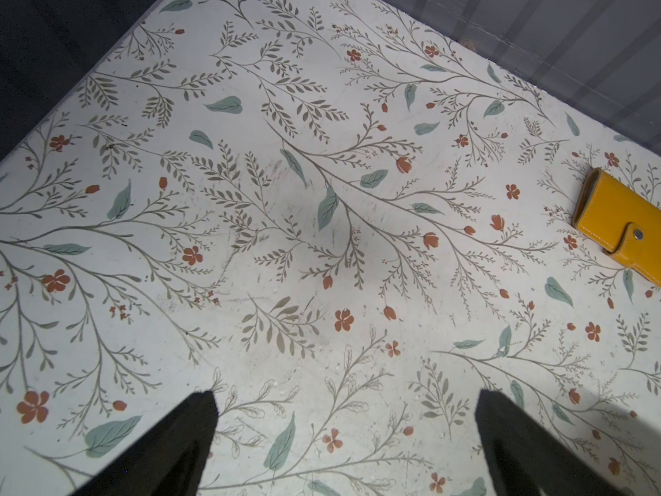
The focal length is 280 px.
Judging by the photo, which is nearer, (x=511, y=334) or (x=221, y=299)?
(x=221, y=299)

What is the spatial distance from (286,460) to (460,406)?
13.7 cm

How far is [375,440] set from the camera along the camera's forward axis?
0.20m

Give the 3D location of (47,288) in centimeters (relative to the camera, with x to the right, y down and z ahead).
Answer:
(-19.8, 2.6, 20.4)

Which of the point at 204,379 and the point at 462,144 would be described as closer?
the point at 204,379

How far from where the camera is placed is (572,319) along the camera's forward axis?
249 millimetres

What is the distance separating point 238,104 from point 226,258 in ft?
0.45

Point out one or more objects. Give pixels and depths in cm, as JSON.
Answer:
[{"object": "yellow wallet", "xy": [629, 227], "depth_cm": 25.9}]

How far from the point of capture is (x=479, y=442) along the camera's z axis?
212 mm

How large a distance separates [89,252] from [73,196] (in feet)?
0.15

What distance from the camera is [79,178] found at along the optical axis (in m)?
0.23

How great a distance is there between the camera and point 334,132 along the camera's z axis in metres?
0.27

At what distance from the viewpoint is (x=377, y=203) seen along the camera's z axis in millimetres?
255

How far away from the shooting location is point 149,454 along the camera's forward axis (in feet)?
0.23

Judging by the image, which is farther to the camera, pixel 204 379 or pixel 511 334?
pixel 511 334

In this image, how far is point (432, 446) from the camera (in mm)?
208

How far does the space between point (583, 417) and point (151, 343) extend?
1.150ft

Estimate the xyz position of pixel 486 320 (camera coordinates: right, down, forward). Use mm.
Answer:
(137, 59, 239)
